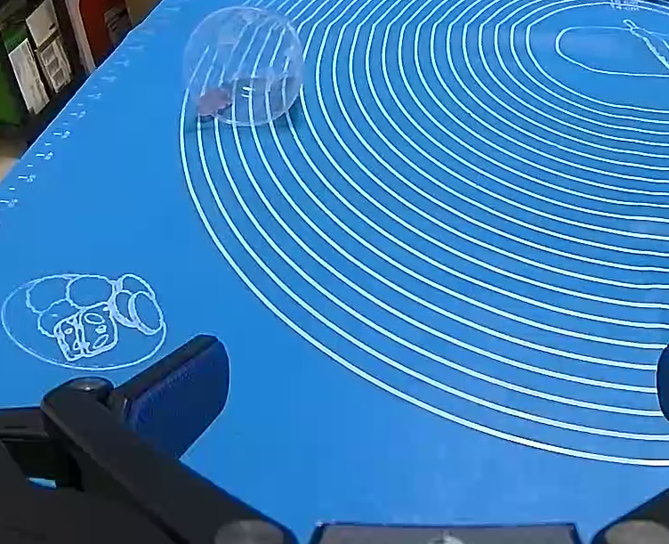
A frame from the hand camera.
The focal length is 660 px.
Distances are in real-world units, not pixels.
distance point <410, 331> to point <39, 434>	17.2 cm
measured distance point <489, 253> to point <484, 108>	10.5 cm
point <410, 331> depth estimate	24.9 cm
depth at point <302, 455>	22.0 cm
